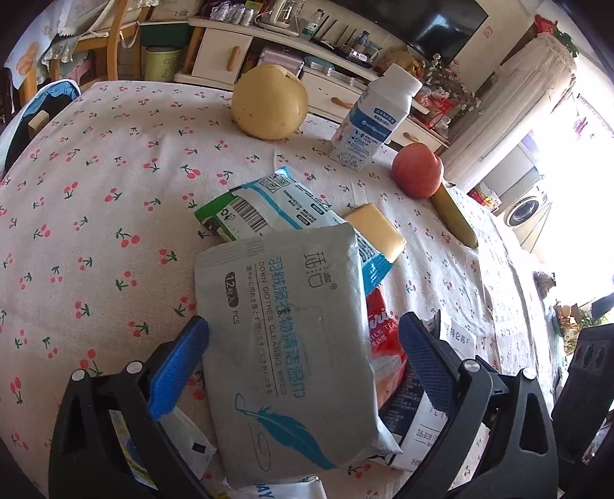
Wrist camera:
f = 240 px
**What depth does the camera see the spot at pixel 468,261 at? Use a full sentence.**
The distance between the lens and the spot at pixel 468,261 is 27.8 cm.

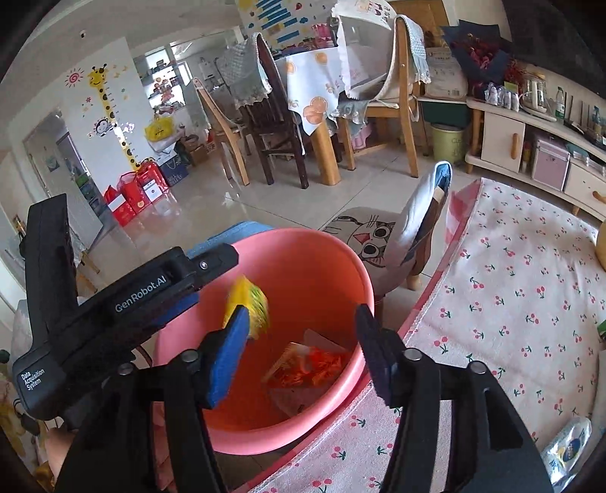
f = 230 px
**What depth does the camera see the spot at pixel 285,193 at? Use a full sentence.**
The distance between the lens and the spot at pixel 285,193 is 141.1 cm.

